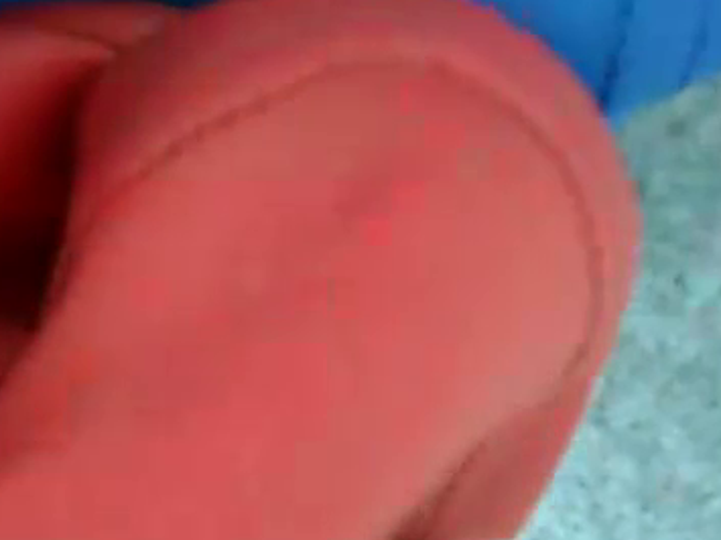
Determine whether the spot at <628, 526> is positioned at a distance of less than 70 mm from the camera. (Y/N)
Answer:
N
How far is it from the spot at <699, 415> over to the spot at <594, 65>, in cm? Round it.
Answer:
6 cm
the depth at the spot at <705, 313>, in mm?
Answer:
116 mm
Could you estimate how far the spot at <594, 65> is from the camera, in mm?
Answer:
79 mm
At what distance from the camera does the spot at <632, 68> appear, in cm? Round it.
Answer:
8 cm
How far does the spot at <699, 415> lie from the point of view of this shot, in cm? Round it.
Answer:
12 cm
